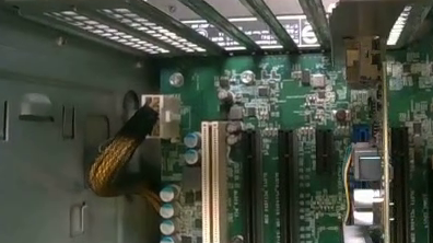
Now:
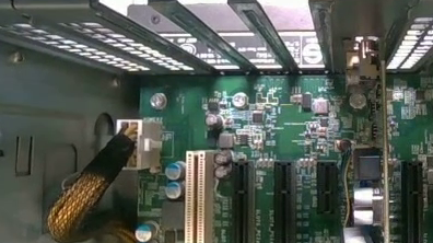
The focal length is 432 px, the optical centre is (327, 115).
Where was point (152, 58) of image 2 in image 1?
[170, 40]
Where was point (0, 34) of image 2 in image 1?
[49, 21]
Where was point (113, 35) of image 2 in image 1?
[138, 19]
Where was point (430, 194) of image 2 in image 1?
[416, 156]
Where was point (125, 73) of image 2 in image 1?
[147, 56]
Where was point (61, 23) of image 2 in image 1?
[97, 10]
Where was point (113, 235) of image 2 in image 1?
[141, 196]
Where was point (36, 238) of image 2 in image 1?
[80, 191]
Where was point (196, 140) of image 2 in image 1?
[209, 112]
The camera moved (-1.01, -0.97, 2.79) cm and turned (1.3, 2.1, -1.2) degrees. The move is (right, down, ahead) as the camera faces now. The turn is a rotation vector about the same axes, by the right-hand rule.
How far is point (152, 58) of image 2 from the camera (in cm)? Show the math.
Same point in image 1: (170, 40)
Lens distortion: small
With the camera's turn undone = (170, 40) rotated by (-1.3, -2.1, 1.2) degrees = (154, 46)
Disparity in y = 46 - 58 = -12 px
Pixels from centre = 46 - 115 = -69 px
Depth = (focal length * move down - pixels from centre * move ahead) / disparity = (432 * (-0.97) - (-69) * 2.79) / (-12) = (-419.04 - (-192.51)) / (-12) = -226.53 / (-12) = 18.9 cm
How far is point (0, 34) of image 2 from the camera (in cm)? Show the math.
Same point in image 1: (49, 21)
Lens distortion: too large to triangulate
Estimated depth ≈ 13.0 cm
